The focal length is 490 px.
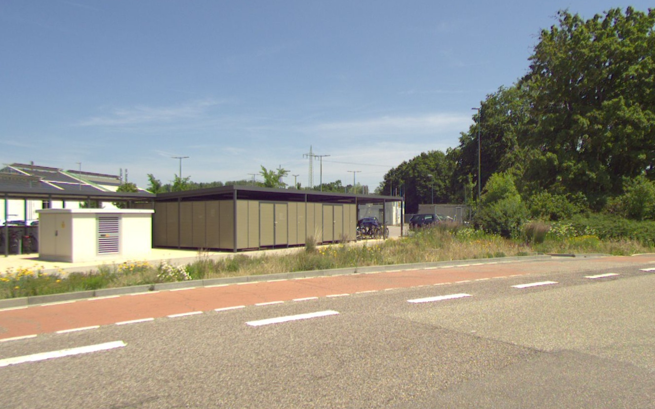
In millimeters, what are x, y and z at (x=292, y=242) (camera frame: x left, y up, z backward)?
(1741, -1838, -24595)

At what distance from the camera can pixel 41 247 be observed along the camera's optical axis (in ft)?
60.9

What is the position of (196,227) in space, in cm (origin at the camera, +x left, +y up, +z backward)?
(604, -104, -2308)

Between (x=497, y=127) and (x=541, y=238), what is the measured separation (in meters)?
33.9

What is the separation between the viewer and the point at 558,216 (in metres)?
25.5

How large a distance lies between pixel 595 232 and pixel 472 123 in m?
32.4

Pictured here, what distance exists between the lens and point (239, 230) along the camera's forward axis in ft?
71.4

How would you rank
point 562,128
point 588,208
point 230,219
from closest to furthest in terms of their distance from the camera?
point 230,219
point 588,208
point 562,128

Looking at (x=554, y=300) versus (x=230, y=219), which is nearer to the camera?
(x=554, y=300)

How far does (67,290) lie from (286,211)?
50.2ft

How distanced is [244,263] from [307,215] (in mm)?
12034

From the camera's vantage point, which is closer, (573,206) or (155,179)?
(573,206)

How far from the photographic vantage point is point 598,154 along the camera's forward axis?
2902 cm

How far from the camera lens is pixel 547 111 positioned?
34.1m

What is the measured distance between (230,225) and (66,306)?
13.7m

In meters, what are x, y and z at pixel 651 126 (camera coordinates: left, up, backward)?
(-17.06, 3.99, -24.92)

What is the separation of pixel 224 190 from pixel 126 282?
1201cm

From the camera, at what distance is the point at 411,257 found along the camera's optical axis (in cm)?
1485

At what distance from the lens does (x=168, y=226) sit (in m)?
24.3

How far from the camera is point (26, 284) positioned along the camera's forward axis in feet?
29.4

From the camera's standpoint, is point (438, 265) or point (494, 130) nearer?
point (438, 265)

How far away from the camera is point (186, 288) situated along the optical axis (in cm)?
951

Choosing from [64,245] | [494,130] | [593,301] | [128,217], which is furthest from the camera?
[494,130]
